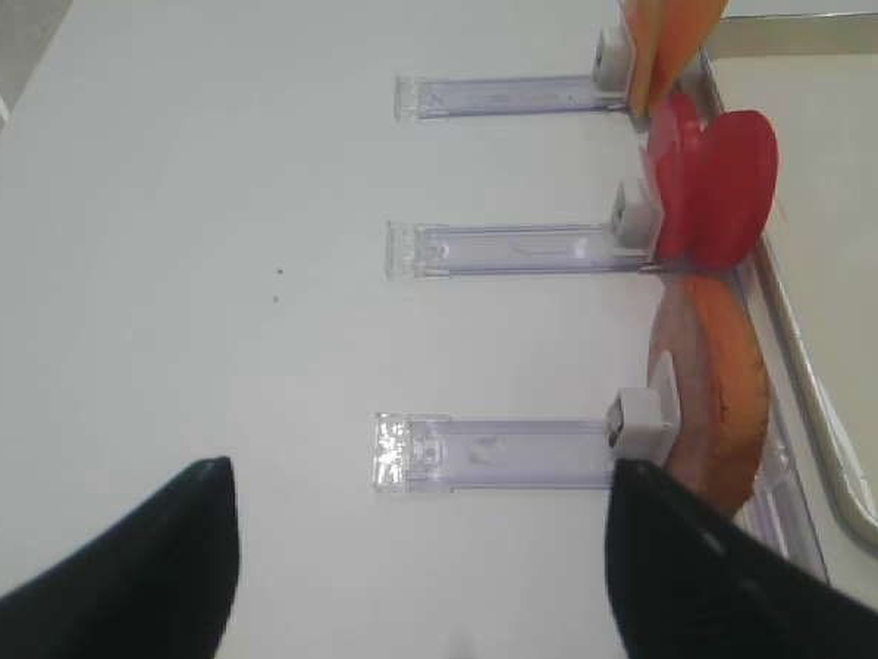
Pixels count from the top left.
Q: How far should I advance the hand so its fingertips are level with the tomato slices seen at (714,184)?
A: 24.0 centimeters
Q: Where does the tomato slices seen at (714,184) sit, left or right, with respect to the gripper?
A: right
